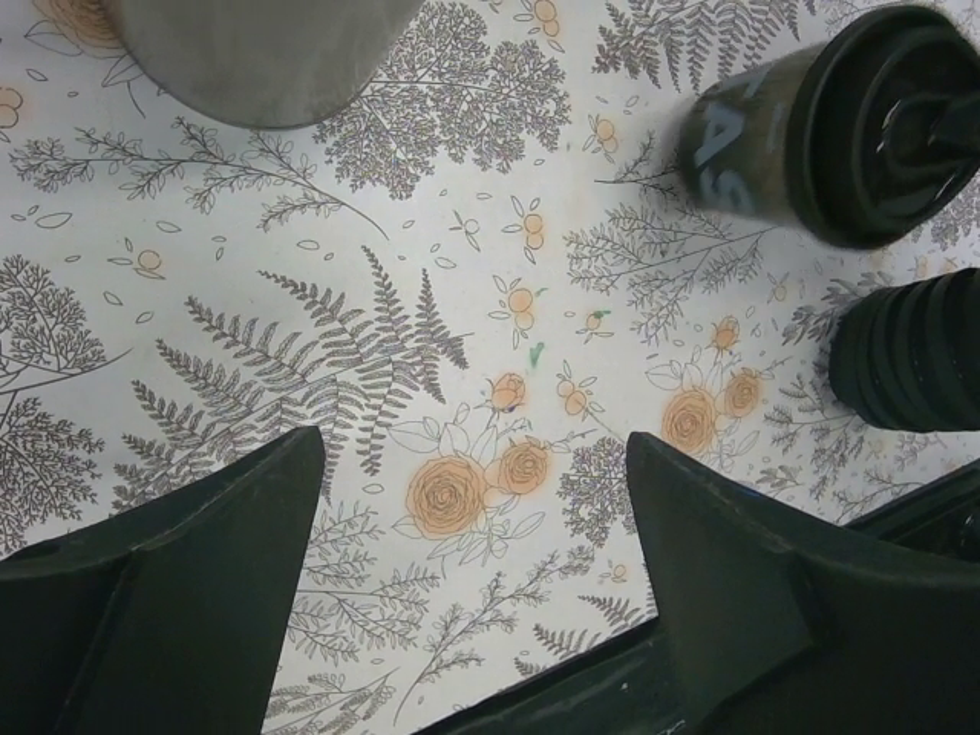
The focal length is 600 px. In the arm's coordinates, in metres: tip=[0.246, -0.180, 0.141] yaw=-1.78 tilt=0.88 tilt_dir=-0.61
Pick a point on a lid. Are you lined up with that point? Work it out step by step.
Lid: at (899, 72)
Going straight down, the gripper lands at: (354, 392)
Gap right in the picture ~ 0.169 m
Gap up in the picture ~ 0.121 m
Picture right, in the arm's axes = (cos(yaw), sin(yaw)) = (cos(-1.78), sin(-1.78)) = (-0.208, -0.978)
Picture up, in the arm's axes = (-sin(yaw), cos(yaw)) = (0.978, -0.208)
Move = gap right * picture right + gap up * picture up = 0.169 * (-0.208, -0.978) + 0.121 * (0.978, -0.208) = (0.083, -0.190) m
New position = tip + move = (0.246, -0.180) + (0.083, -0.190) = (0.329, -0.370) m
Distance to move = sqrt(0.083**2 + (-0.190)**2) = 0.207 m
Lined up (within 0.02 m)? 0.207 >= 0.02, so no
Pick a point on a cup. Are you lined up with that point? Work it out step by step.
Cup: at (815, 141)
Going straight down, the gripper lands at: (354, 392)
Gap right in the picture ~ 0.147 m
Gap up in the picture ~ 0.098 m
Picture right, in the arm's axes = (cos(yaw), sin(yaw)) = (cos(-1.78), sin(-1.78)) = (-0.208, -0.978)
Picture up, in the arm's axes = (-sin(yaw), cos(yaw)) = (0.978, -0.208)
Move = gap right * picture right + gap up * picture up = 0.147 * (-0.208, -0.978) + 0.098 * (0.978, -0.208) = (0.065, -0.164) m
New position = tip + move = (0.246, -0.180) + (0.065, -0.164) = (0.311, -0.344) m
Distance to move = sqrt(0.065**2 + (-0.164)**2) = 0.176 m
Lined up (within 0.02 m)? 0.176 >= 0.02, so no
